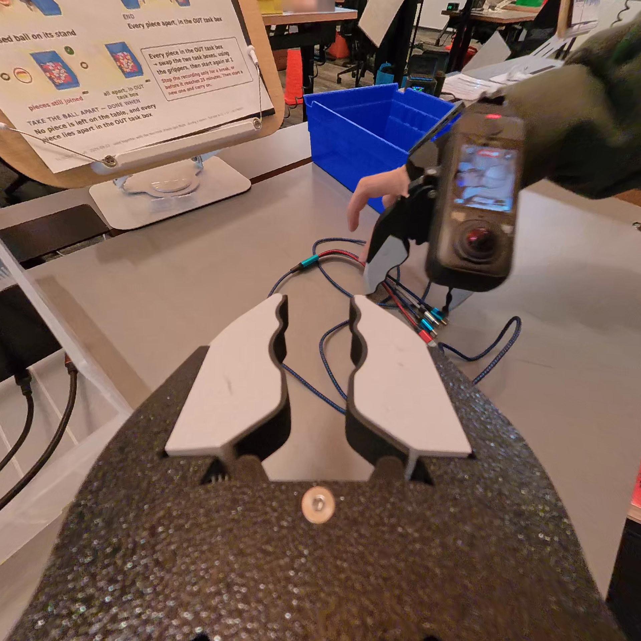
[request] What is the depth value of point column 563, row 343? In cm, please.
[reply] approx. 28.8cm
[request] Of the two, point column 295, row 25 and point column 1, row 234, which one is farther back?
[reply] point column 295, row 25
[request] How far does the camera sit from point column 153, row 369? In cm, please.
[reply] approx. 25.5cm
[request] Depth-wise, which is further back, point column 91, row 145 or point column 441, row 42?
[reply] point column 441, row 42
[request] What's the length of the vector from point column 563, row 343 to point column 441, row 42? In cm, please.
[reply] approx. 723.0cm
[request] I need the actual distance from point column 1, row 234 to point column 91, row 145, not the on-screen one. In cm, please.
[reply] approx. 23.1cm
